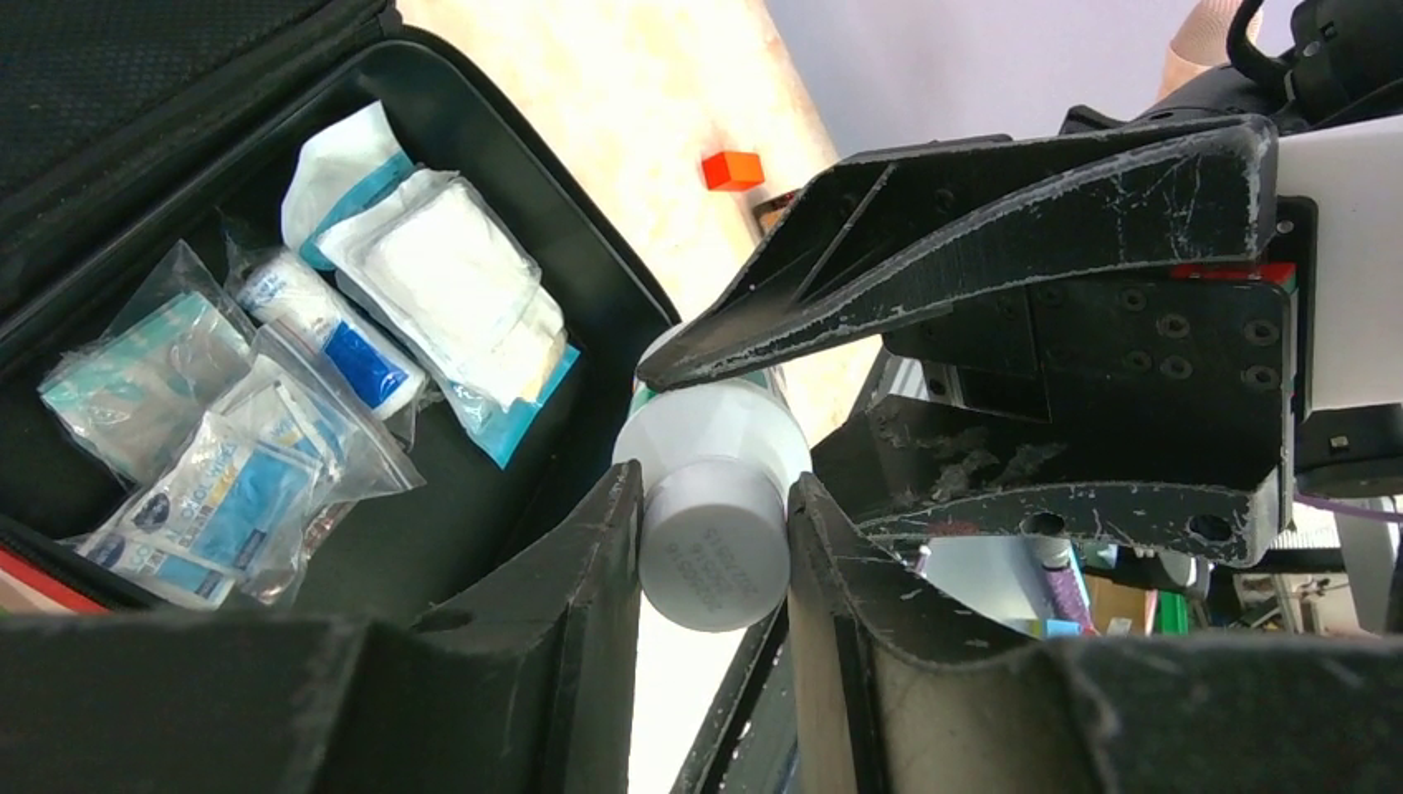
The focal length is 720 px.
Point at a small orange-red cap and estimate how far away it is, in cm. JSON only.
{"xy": [730, 169], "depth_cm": 58.0}
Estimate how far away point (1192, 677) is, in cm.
3.2
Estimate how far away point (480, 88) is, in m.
0.33
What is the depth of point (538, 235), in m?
0.39
